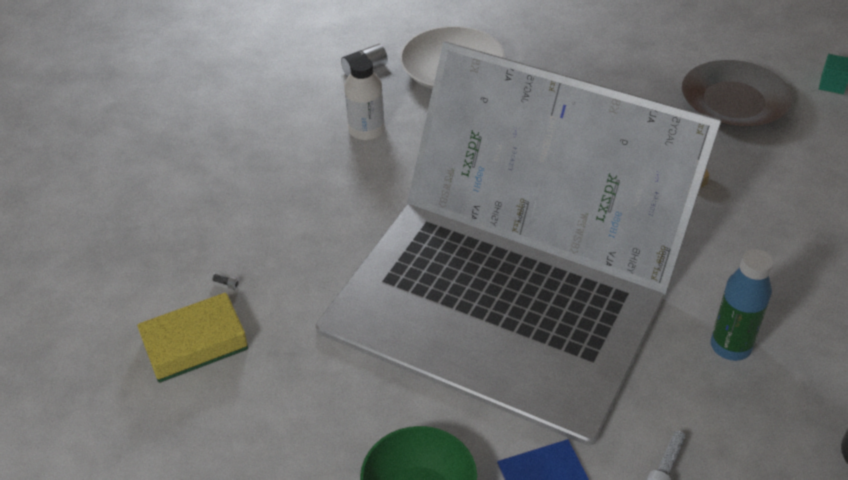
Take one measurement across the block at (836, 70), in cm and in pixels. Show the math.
Real size ~ 5.0 cm
Edge pixels: (832, 91), (839, 56)
Apparent size = sqrt((839 - 832)**2 + (91 - 56)**2) = 36 px
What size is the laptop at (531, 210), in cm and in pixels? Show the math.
Real size ~ 37.9 cm
Edge pixels: (457, 390), (585, 81)
Apparent size = sqrt((585 - 457)**2 + (390 - 81)**2) = 334 px
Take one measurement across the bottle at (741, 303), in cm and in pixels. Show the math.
Real size ~ 4.5 cm
Edge pixels: (722, 298), (765, 311)
Apparent size = sqrt((765 - 722)**2 + (311 - 298)**2) = 45 px
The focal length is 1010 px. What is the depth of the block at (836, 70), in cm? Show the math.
Distance from the camera = focal length * real size / apparent size = 1010 * 5.0 / 36 = 140.3 cm
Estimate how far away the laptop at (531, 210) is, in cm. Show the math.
Distance from the camera = focal length * real size / apparent size = 1010 * 37.9 / 334 = 114.6 cm
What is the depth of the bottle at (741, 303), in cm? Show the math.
Distance from the camera = focal length * real size / apparent size = 1010 * 4.5 / 45 = 101.0 cm
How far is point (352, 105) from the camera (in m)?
1.346
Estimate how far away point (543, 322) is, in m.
1.135
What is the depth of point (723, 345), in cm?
109.9
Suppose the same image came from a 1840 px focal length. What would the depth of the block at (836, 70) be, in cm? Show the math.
Distance from the camera = focal length * real size / apparent size = 1840 * 5.0 / 36 = 255.6 cm
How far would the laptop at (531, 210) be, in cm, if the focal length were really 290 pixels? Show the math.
Distance from the camera = focal length * real size / apparent size = 290 * 37.9 / 334 = 32.9 cm
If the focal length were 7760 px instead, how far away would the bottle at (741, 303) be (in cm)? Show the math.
Distance from the camera = focal length * real size / apparent size = 7760 * 4.5 / 45 = 776.0 cm
